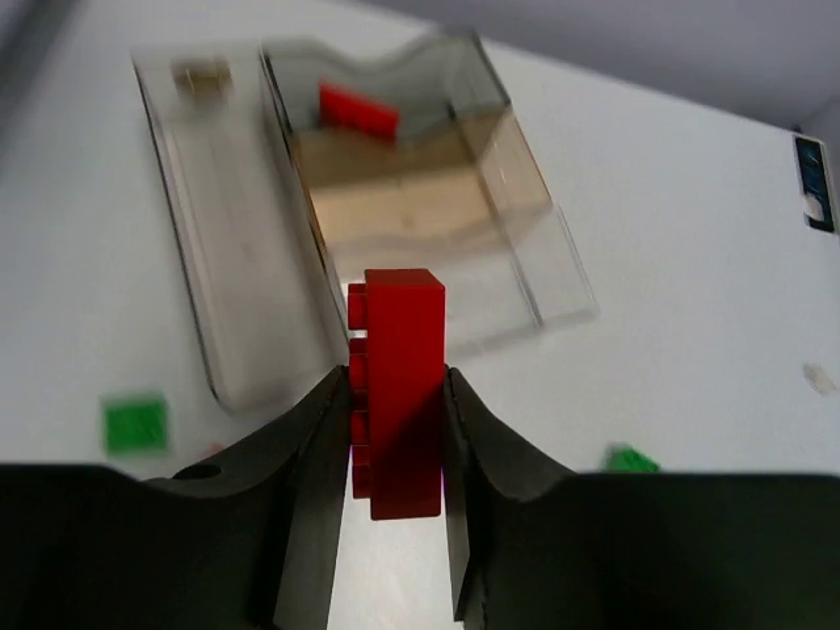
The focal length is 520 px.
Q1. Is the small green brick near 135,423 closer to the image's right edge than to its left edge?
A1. no

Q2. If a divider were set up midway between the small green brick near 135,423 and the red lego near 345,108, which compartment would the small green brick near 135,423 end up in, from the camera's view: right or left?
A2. left

